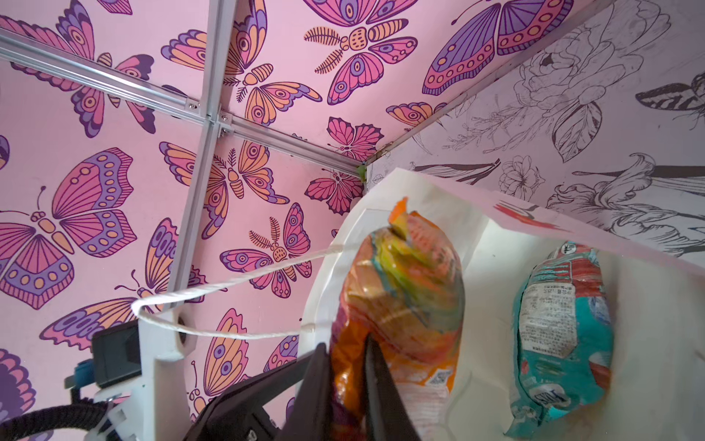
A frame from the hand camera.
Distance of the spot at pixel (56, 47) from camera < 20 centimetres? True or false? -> false
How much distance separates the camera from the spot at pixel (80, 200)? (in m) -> It's about 0.425 metres away.
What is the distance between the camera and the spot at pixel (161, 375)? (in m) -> 0.147 metres, roughly.
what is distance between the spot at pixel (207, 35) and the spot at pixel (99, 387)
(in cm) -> That's roughly 40.6 centimetres.
